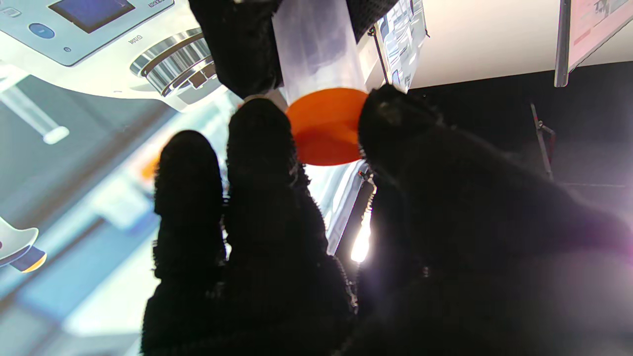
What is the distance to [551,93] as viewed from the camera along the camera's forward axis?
127.03 inches

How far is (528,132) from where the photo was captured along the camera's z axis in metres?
3.178

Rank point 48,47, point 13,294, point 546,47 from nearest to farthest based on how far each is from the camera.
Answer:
point 13,294 → point 48,47 → point 546,47

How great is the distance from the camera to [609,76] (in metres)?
3.027

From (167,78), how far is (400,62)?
1.786m

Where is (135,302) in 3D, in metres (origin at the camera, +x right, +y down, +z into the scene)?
(-0.363, 0.252, 0.544)

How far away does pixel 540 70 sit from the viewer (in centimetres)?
317.1

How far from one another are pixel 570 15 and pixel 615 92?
3664mm

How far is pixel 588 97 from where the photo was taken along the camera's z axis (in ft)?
9.991

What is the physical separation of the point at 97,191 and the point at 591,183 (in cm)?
395.7

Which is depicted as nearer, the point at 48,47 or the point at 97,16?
the point at 48,47

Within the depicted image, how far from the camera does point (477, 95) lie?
11.819 feet

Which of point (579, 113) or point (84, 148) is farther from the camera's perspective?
point (579, 113)

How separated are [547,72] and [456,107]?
1.093 m

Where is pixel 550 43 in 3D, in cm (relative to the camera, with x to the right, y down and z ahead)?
(258.6, -148.8, 291.3)

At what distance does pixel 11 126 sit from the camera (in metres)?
0.418

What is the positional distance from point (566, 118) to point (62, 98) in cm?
426.7

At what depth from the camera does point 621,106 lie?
286.9 cm

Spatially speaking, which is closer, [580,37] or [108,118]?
[108,118]

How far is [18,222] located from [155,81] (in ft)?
1.174

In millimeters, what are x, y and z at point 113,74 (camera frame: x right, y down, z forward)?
(-402, -207, 533)

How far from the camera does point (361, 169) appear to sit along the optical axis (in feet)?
5.272

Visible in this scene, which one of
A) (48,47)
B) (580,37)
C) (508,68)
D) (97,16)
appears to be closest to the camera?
(48,47)
